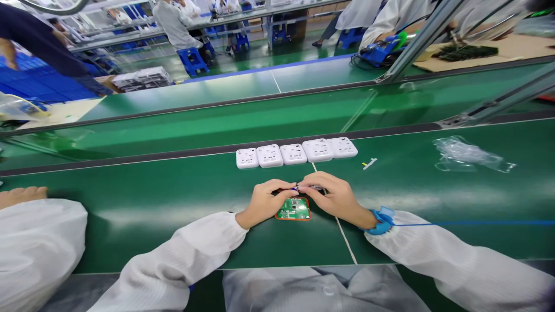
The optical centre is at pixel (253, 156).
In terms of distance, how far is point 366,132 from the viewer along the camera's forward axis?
0.417 meters

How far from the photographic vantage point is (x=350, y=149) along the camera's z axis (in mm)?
363

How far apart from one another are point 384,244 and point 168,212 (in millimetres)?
608

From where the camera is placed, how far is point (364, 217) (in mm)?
238

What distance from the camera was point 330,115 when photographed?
2.382 ft

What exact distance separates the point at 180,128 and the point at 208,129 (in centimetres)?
13.5

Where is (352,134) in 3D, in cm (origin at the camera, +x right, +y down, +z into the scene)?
(30.0, -9.0, 41.4)

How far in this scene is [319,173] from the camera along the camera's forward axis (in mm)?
273

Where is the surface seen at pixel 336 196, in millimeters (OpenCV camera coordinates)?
(146, 94, 240)

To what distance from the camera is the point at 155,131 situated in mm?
670

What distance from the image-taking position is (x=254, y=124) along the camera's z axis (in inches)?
25.95

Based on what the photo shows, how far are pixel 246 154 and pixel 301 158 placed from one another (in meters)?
0.156

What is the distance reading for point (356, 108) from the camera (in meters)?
0.730

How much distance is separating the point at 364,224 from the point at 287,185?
0.151 metres

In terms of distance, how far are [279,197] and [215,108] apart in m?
0.550

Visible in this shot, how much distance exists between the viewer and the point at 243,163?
38.1 centimetres

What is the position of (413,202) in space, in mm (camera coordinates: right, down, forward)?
(344, 132, 294)
